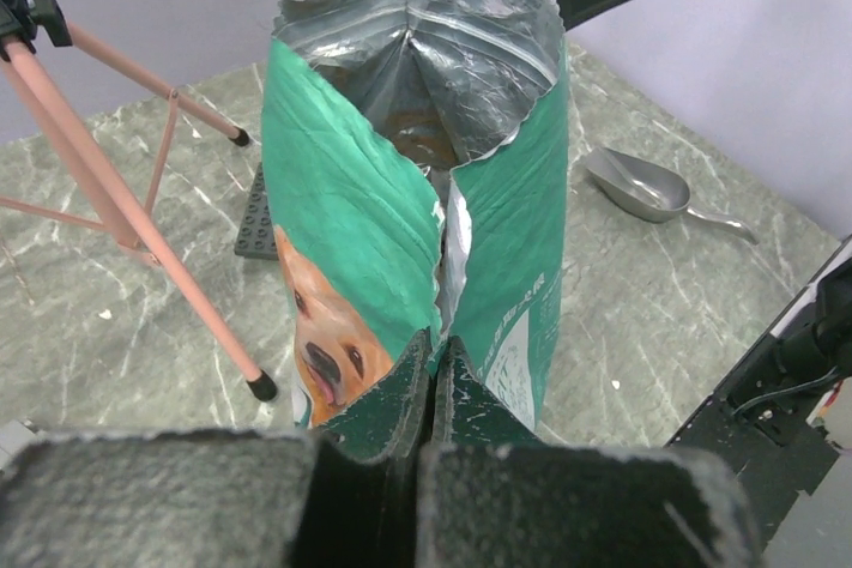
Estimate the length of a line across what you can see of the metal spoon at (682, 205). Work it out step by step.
Real size ≈ 25.3 cm
Edge pixels: (584, 162), (758, 240)
Apparent size = √((758 − 584)² + (240 − 162)²) = 191 px
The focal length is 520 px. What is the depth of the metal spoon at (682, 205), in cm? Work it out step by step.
Depth = focal length × real size ÷ apparent size = 520 × 25.3 ÷ 191 = 68.9 cm
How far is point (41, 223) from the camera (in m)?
0.527
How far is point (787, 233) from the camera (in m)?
0.696
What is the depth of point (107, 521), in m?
0.031
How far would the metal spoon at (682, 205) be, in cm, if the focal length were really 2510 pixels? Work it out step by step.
Depth = focal length × real size ÷ apparent size = 2510 × 25.3 ÷ 191 = 332.5 cm
